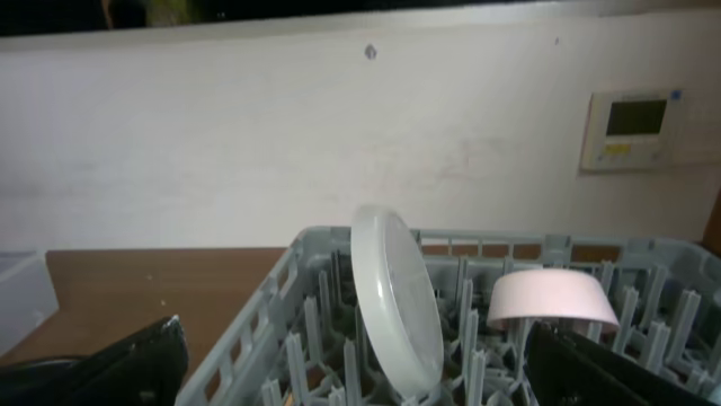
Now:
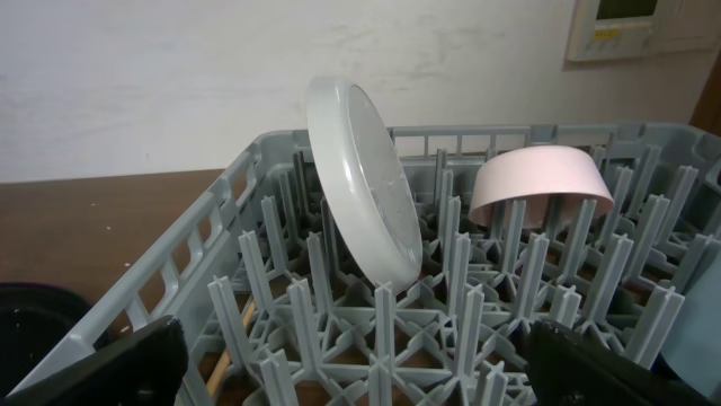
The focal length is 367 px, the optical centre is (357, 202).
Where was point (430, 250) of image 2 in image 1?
[451, 351]
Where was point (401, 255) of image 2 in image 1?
[424, 369]
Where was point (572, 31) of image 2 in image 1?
[585, 143]
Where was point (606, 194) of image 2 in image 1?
[611, 318]
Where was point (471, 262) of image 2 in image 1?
[488, 367]
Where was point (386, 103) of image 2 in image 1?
[414, 198]
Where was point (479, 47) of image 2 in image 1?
[499, 154]
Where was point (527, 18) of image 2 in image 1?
[543, 132]
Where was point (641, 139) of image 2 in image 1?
[651, 253]
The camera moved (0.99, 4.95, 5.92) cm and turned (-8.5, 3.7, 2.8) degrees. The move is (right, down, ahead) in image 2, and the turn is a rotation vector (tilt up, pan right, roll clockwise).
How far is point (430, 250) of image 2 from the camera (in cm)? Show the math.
Same point in image 1: (451, 351)
Lens distortion: small
Without the rotation = (451, 351) rotated by (8.5, -3.7, -2.8) degrees = (428, 285)
Parallax in y = 285 - 250 = 35 px
Pixels from centre = 285 - 202 = 83 px
Depth = (focal length * move down - pixels from centre * move ahead) / parallax = (367 * 4.95 - 83 * 5.92) / 35 = (1816.65 - 491.36) / 35 = 1325.29 / 35 = 37.9 cm
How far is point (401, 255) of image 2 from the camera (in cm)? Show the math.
Same point in image 1: (424, 369)
Lens distortion: small
Without the rotation = (424, 369) rotated by (8.5, -3.7, -2.8) degrees = (403, 303)
Parallax in y = 303 - 255 = 48 px
Pixels from centre = 303 - 202 = 101 px
Depth = (focal length * move down - pixels from centre * move ahead) / parallax = (367 * 4.95 - 101 * 5.92) / 48 = (1816.65 - 597.92) / 48 = 1218.73 / 48 = 25.4 cm
